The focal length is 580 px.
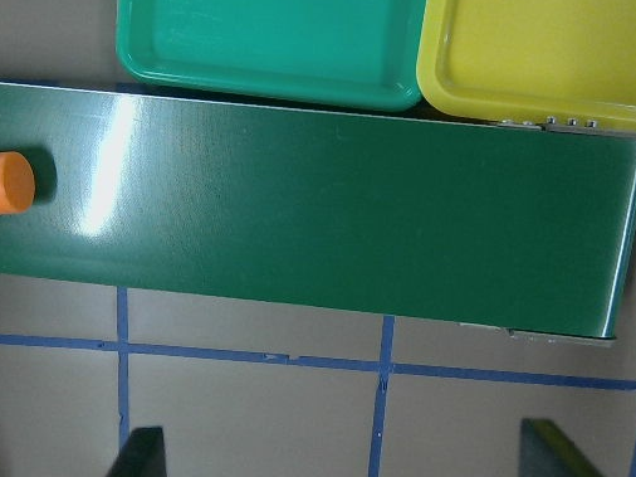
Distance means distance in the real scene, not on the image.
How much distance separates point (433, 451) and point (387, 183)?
27.9 centimetres

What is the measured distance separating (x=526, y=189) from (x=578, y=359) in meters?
0.20

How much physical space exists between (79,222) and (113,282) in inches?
2.11

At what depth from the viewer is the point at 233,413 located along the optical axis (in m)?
0.56

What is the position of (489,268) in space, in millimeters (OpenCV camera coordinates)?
(127, 22, 441)

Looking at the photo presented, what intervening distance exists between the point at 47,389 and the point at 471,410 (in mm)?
406

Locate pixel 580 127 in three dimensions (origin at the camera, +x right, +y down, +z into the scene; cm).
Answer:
(18.6, -7.9, 42.0)

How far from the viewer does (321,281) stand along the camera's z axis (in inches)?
17.65

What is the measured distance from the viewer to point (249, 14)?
47.4 cm

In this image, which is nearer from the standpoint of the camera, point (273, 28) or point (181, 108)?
point (181, 108)

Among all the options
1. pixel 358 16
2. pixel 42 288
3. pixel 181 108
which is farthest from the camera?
pixel 42 288

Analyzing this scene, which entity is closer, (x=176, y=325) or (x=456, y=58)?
(x=456, y=58)

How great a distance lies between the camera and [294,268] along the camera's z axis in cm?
44.7

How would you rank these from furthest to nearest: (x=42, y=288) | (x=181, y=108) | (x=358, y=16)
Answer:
(x=42, y=288)
(x=358, y=16)
(x=181, y=108)

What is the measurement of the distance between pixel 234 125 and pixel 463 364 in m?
0.30

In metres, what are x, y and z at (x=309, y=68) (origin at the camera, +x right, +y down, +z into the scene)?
(-0.007, -0.141, 0.482)

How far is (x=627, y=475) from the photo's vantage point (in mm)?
557

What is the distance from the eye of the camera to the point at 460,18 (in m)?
0.47

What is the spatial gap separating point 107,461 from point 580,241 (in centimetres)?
47.9

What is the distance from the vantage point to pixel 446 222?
0.43 m

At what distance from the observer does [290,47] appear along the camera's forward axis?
47.9 centimetres

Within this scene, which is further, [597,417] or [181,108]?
[597,417]

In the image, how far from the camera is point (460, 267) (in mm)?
442
